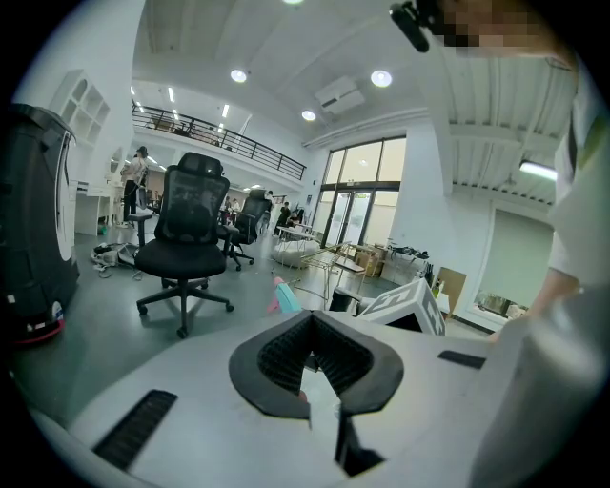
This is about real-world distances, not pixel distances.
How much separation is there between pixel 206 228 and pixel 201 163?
47.4cm

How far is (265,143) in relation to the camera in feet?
16.262

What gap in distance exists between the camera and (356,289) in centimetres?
210.3

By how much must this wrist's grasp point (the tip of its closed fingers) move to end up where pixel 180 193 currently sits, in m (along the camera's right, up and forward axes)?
(-0.862, 0.391, 0.651)

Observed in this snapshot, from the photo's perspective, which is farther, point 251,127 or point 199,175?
point 251,127

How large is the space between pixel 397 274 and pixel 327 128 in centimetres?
557.5

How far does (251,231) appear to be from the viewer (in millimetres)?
1704

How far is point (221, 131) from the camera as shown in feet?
13.574

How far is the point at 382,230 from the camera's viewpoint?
370.4 cm

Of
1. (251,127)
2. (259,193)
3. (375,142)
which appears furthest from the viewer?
(251,127)

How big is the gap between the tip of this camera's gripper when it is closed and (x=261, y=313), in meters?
1.086

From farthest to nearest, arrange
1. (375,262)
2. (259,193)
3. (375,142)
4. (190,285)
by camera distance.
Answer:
(375,142) > (375,262) > (259,193) > (190,285)

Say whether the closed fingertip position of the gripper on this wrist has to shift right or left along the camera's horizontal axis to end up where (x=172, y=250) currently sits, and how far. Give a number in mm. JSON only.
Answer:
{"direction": "left", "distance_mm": 803}

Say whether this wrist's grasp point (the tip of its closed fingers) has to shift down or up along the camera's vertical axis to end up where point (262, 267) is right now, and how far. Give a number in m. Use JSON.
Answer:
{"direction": "down", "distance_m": 0.292}

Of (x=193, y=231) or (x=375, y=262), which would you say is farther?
(x=375, y=262)

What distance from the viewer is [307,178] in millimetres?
5803

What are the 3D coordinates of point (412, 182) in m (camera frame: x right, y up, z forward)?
(2.580, 1.475, 2.903)

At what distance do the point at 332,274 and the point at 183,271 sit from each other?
7.163 feet

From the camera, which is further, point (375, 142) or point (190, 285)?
point (375, 142)

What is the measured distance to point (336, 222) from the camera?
4.911 metres

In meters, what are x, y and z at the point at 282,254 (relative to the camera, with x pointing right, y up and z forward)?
(-0.368, -0.188, 2.169)

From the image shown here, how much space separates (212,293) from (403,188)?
13.759ft

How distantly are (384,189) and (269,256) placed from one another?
360.7 cm

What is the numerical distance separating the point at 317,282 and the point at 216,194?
1.612 m

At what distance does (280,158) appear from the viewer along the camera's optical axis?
17.322 ft

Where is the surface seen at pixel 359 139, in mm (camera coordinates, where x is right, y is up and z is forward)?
(1831, 3562, 4171)

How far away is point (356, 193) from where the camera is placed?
4434mm
